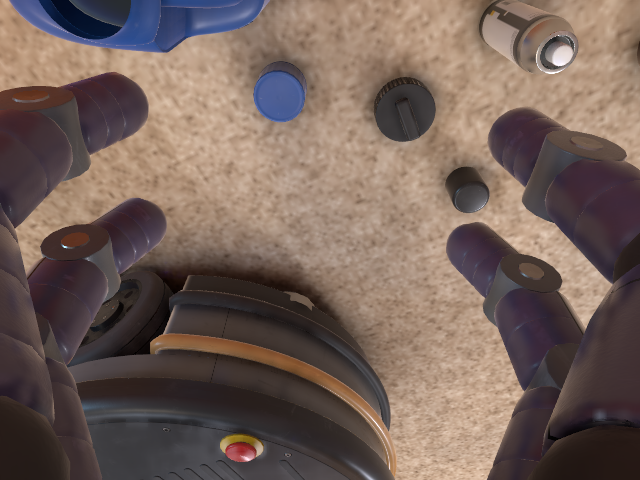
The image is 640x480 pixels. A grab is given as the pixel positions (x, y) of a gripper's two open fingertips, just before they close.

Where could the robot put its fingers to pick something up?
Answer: [[367, 125], [439, 89]]

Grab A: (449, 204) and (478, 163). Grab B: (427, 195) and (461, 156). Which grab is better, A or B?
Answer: A

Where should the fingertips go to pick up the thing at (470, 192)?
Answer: [[441, 198], [489, 173]]

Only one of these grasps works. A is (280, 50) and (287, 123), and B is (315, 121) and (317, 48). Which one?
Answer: A

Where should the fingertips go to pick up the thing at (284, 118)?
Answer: [[248, 76], [313, 99]]

